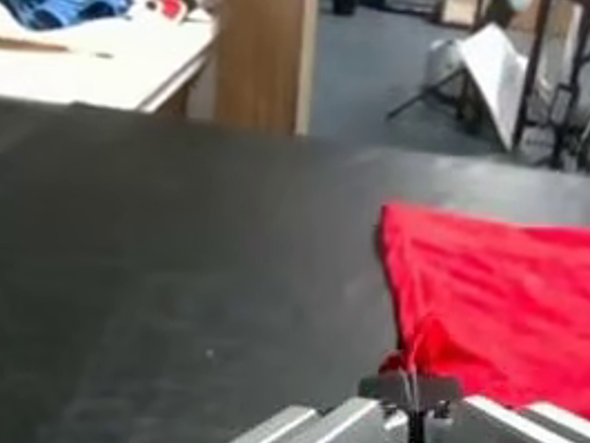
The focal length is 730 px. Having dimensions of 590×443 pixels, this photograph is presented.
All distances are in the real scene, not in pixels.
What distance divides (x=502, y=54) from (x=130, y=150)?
303.1 cm

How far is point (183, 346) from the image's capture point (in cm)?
31.7

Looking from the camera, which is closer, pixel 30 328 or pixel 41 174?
pixel 30 328

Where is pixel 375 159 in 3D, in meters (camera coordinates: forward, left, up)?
(0.547, -0.061, 0.047)

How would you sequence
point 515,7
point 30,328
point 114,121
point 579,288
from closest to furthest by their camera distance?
point 30,328
point 579,288
point 114,121
point 515,7

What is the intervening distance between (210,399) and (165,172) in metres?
0.231

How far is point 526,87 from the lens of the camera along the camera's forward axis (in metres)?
3.141

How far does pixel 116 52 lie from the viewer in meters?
0.749

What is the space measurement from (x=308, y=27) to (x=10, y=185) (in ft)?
1.927

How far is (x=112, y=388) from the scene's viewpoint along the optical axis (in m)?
0.289

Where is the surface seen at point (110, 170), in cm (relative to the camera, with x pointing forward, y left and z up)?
(48.4, 11.6, 3.3)

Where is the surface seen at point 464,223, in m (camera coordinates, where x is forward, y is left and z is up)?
(0.441, -0.104, -0.001)

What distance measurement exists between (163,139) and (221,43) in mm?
708

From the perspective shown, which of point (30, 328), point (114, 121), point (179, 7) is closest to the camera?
point (30, 328)

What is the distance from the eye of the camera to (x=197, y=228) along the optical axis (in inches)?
16.52

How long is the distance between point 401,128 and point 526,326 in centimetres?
296.8

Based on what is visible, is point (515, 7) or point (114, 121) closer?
point (114, 121)

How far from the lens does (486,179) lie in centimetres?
53.1

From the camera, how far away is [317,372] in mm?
308

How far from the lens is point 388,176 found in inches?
20.35

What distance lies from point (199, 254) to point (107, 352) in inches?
3.70

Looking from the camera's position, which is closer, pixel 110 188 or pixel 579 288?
pixel 579 288

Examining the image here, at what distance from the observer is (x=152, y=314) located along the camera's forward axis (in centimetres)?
33.6
